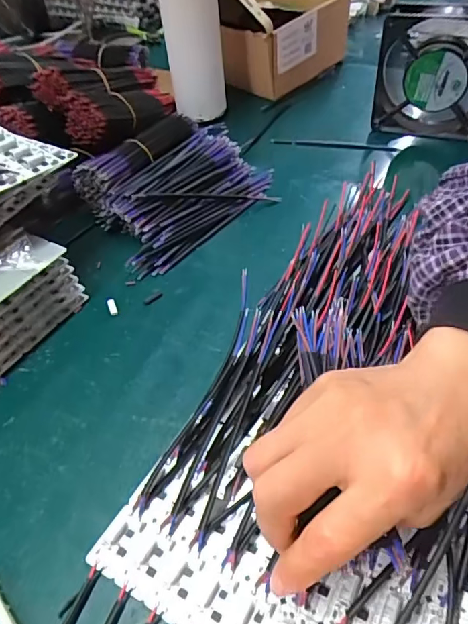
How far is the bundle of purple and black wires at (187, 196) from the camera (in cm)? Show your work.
Edge pixels: (106, 229), (238, 144)
Physical size ~ 15.6 cm
Apparent size = sqrt((238 - 106)**2 + (229 - 144)**2) = 157 px
Focal length ~ 480 px
Distance from the camera = focal length * physical size / apparent size = 480 * 15.6 / 157 = 47.7 cm
